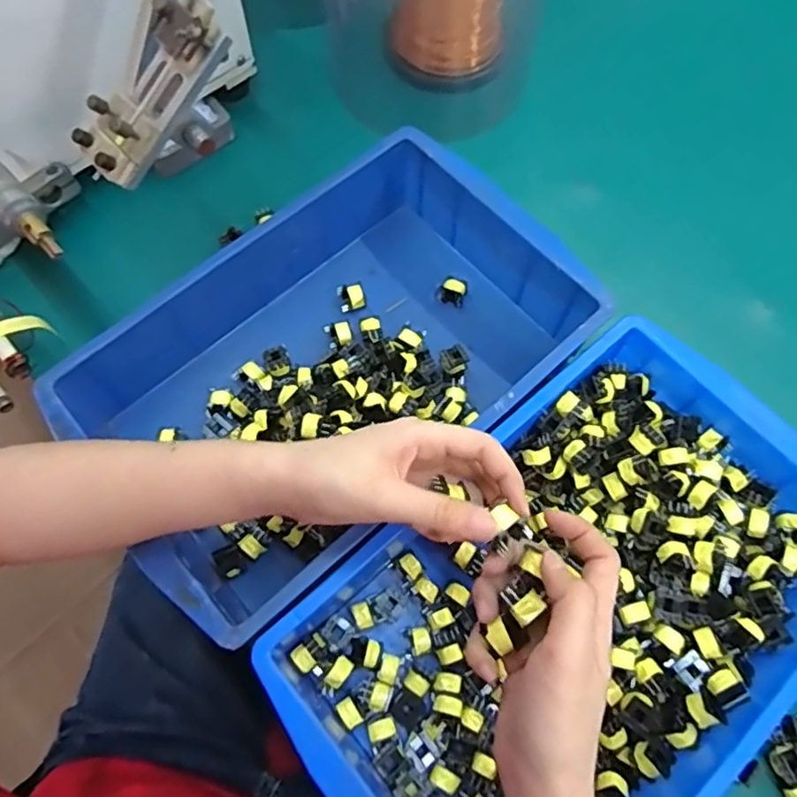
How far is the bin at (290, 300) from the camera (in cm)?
48.9
